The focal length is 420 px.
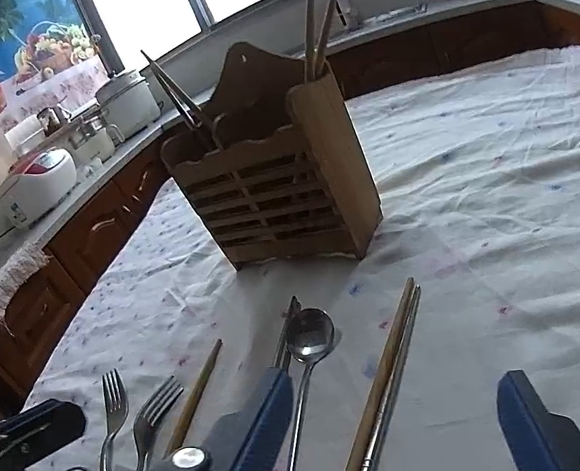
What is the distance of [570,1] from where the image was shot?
65.3cm

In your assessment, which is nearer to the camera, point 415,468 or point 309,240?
point 415,468

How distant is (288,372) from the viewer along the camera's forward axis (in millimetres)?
256

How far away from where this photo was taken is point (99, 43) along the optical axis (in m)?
2.11

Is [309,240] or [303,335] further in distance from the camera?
[309,240]

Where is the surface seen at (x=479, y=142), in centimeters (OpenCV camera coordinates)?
(18.4, -9.7, 37.8)

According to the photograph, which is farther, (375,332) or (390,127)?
(390,127)

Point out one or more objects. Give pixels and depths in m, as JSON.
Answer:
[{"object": "wooden caddy", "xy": [275, 183], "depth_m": 0.312}]

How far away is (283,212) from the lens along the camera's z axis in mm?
324

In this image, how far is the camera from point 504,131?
1.227 feet

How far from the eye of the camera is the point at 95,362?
399mm

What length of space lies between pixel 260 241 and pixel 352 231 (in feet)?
0.29

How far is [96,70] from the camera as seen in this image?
210.6 centimetres

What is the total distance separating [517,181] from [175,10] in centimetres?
221.3

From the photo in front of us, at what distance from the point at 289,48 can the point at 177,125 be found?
662mm

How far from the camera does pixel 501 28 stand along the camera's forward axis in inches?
40.89

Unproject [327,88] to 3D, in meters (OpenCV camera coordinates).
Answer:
(0.024, -0.109, 0.294)

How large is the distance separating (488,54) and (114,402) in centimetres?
129.2
